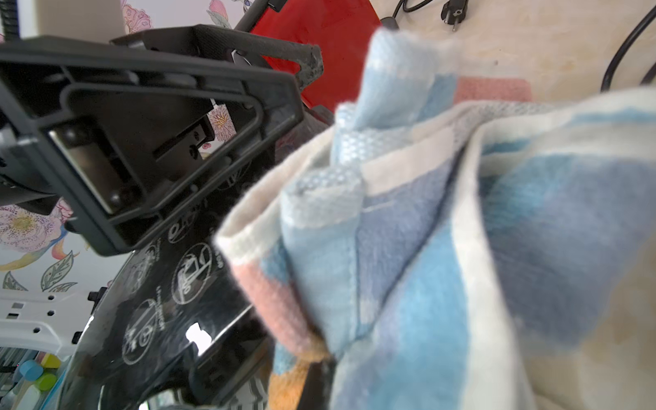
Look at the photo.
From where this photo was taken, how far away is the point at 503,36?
35.8cm
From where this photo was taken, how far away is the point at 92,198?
8.4cm
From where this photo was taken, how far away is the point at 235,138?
10.1cm
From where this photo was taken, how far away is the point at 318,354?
7.1cm
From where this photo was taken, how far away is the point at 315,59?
16.3cm
